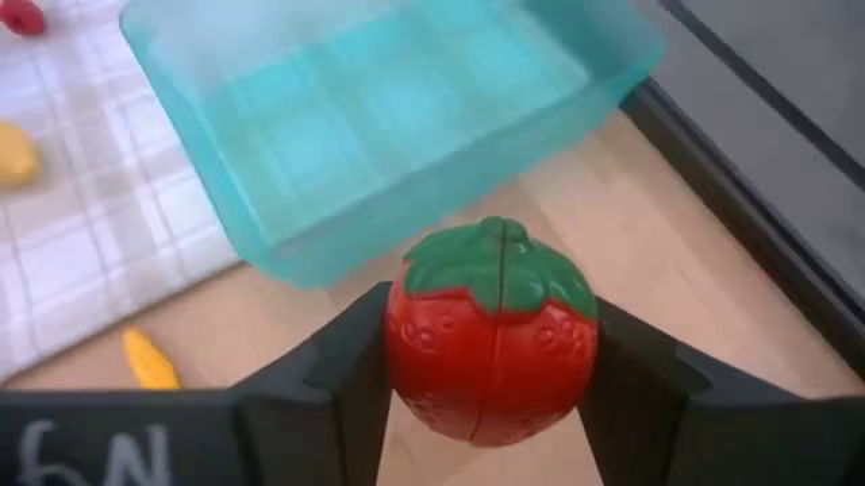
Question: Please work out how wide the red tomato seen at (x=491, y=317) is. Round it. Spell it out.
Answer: four centimetres

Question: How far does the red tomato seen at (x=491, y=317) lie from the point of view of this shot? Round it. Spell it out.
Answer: eight centimetres

